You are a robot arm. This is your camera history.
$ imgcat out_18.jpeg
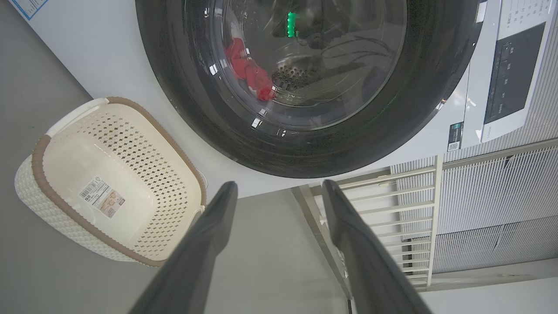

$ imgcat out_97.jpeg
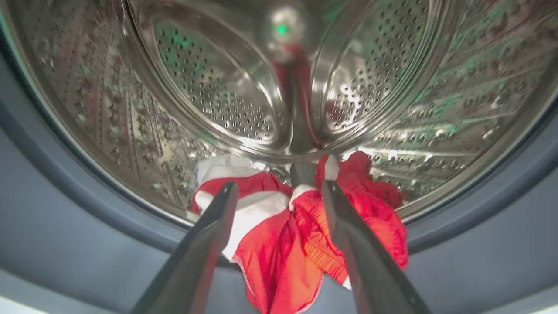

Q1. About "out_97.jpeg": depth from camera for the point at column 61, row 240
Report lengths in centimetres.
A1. Around 12.9 cm

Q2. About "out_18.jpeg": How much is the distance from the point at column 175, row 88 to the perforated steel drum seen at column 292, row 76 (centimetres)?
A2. Around 22.6 cm

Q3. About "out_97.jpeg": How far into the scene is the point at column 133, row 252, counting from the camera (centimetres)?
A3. Around 16.0 cm

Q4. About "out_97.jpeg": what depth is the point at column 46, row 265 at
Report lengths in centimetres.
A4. Around 11.5 cm

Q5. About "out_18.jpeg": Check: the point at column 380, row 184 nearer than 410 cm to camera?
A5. Yes

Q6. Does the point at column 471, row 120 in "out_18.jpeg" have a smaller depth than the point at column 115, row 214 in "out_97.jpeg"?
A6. No

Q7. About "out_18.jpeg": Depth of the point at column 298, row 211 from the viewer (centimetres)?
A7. Around 178.7 cm

